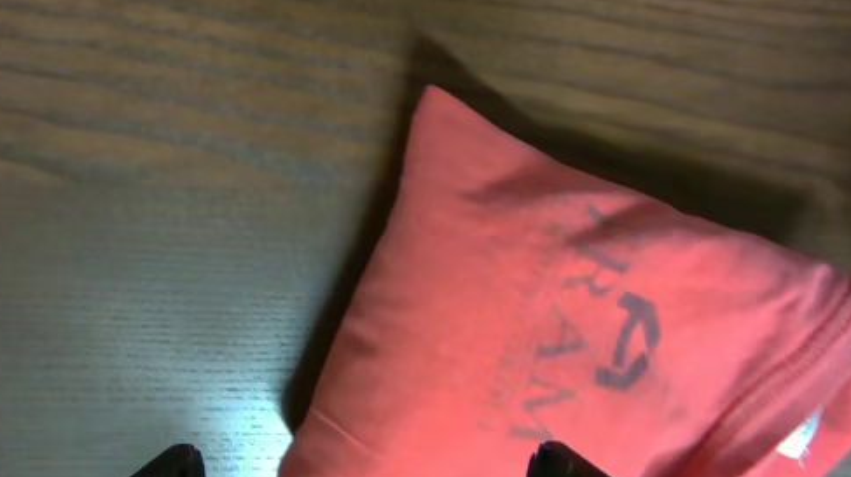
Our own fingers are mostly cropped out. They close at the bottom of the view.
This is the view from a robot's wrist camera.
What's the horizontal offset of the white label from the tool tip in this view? Right: 171 millimetres
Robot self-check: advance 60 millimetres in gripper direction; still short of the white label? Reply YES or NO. YES
